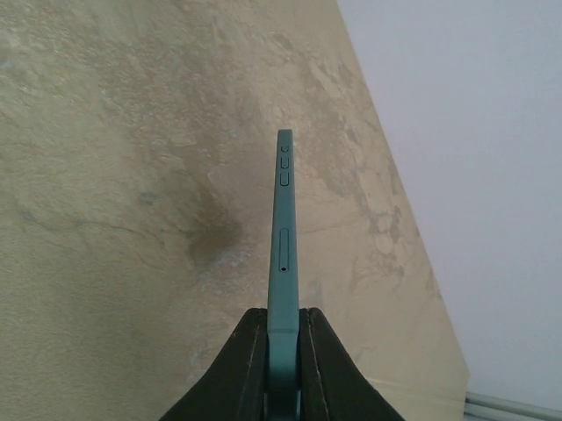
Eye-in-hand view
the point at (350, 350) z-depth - 30 cm
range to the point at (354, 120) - 36 cm
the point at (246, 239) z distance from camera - 22 cm
